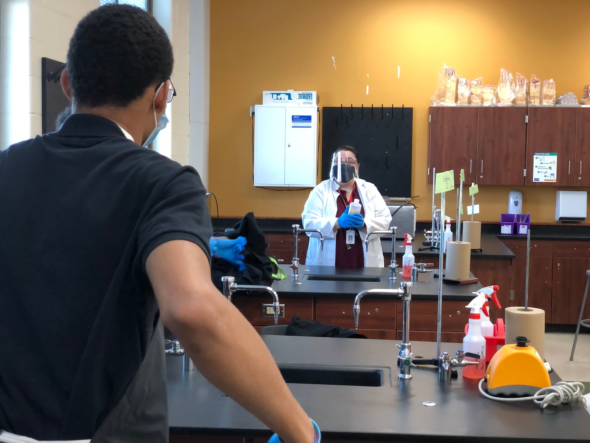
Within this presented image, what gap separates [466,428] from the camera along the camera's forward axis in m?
1.38

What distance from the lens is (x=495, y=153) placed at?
18.6 feet

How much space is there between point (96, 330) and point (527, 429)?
1066 millimetres

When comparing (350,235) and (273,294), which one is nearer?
(273,294)

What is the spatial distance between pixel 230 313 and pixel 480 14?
19.9 ft

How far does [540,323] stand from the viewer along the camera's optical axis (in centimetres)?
175

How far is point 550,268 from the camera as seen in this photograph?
5.38m

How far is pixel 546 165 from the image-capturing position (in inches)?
223

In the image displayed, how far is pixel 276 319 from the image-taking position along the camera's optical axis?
200 cm

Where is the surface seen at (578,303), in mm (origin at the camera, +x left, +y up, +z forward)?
(-2595, -749, 5367)

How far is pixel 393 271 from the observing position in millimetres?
3232

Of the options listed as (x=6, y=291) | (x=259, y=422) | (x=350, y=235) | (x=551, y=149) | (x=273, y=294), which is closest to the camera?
(x=6, y=291)

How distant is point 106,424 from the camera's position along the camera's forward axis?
0.81 m

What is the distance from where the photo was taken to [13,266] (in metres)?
0.79

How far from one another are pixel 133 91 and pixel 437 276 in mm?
2767

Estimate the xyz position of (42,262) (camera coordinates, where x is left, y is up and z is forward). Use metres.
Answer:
(0.33, -0.05, 0.77)

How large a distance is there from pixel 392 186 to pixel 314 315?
3.29 metres

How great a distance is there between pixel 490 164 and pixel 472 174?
0.19 meters

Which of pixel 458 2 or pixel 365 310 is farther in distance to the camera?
pixel 458 2

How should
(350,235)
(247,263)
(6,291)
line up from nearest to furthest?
(6,291) < (247,263) < (350,235)

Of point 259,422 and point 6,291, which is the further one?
point 259,422

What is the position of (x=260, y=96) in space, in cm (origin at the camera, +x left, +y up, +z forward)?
(37, 132, 621)

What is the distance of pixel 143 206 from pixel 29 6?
2.79 metres
